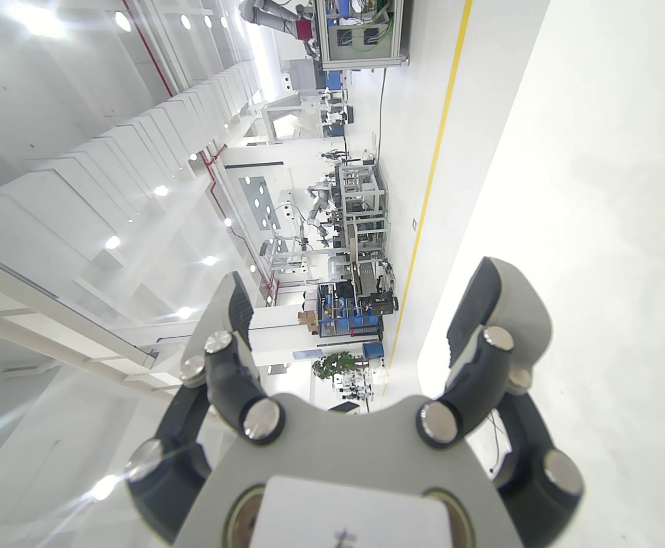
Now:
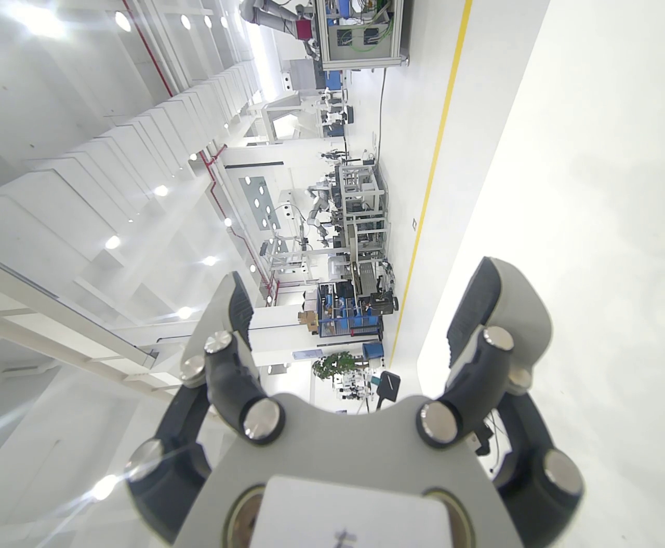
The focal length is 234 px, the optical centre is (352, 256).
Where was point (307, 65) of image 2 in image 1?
[307, 65]
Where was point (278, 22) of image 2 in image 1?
[278, 22]
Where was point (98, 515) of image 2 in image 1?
[98, 515]
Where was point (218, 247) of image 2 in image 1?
[218, 247]
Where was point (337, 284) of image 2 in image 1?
[337, 284]
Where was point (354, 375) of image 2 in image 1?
[354, 375]
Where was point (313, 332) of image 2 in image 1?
[312, 332]
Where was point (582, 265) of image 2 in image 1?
[582, 265]
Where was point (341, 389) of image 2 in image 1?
[340, 389]
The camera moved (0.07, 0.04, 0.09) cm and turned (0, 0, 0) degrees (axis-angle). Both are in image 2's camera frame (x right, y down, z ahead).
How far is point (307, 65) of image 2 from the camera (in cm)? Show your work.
Same point in image 1: (307, 65)
Lens distortion: small
Corrected for the turn = (307, 65) rotated by (0, 0, 0) degrees = (307, 65)
Disparity in x = 307 − 307 = 0 px, too small to triangulate
Estimated depth ≈ 375.5 cm
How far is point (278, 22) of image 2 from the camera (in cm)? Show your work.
Same point in image 1: (278, 22)
Lens distortion: small
Corrected for the turn = (278, 22) rotated by (0, 0, 0) degrees = (278, 22)
Disparity in x = 278 − 278 = 0 px, too small to triangulate
Estimated depth ≈ 259.9 cm
